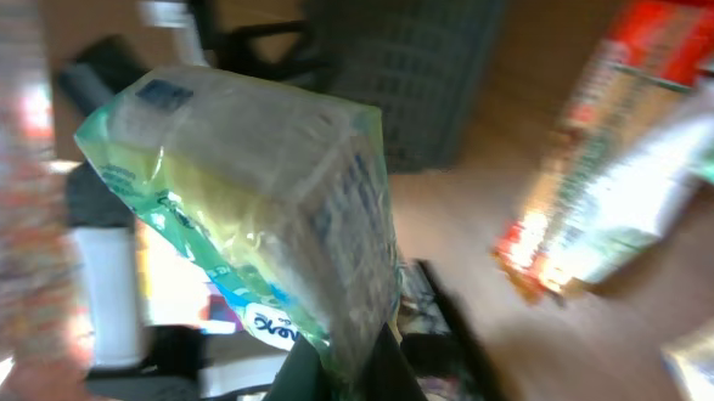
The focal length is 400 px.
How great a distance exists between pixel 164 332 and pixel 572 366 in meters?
0.47

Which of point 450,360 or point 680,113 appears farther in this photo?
point 450,360

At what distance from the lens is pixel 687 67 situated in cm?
30.9

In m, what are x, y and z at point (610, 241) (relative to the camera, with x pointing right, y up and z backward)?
(0.221, -0.036, -0.350)

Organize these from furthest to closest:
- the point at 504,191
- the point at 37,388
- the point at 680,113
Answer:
1. the point at 37,388
2. the point at 504,191
3. the point at 680,113

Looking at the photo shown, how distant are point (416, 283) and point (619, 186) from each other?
1.408ft

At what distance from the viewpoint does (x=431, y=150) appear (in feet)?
2.24

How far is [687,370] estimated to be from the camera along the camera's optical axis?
0.29m

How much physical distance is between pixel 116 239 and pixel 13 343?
357.2 centimetres

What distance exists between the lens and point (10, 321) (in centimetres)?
281.1

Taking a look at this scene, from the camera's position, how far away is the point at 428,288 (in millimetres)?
691

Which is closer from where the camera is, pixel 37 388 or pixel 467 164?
pixel 467 164

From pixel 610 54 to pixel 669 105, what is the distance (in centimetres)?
7.4

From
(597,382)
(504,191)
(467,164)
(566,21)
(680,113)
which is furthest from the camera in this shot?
(467,164)

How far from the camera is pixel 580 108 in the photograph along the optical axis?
0.39m

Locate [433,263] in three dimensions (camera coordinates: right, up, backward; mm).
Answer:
(137, -113, -714)

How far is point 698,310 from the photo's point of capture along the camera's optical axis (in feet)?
1.00

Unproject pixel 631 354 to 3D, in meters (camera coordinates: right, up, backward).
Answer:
(0.239, -0.134, -0.348)

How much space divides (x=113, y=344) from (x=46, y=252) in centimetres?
301.1

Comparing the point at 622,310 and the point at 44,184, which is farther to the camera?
the point at 44,184

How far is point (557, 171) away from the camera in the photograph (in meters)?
0.41

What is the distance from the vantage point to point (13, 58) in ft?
7.32
